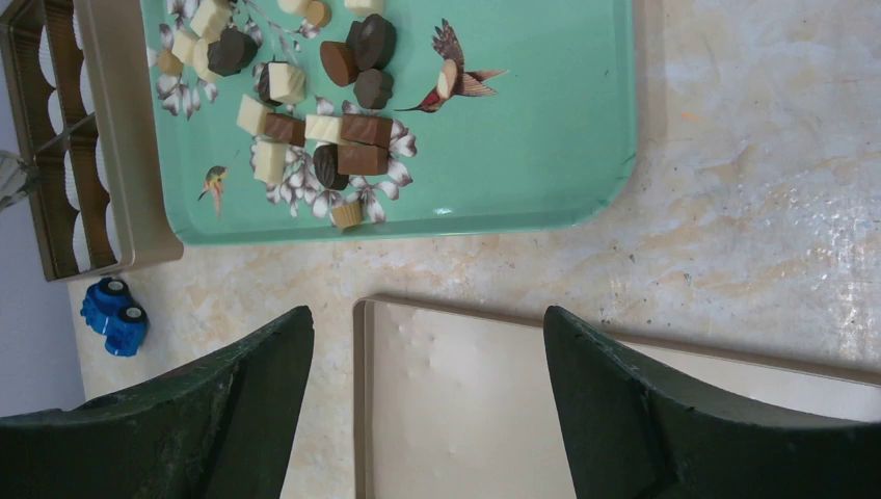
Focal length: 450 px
**Width of the blue toy car @ (114, 316) greater than 5 inches?**
No

**Estimate depth: the green tray @ (512, 161). (in inches)**
11.0 inches

**depth of the blue toy car @ (114, 316)
(in inches)**
20.5 inches

**From end to end, how long is the blue toy car @ (114, 316)? (in inches)**
3.7 inches

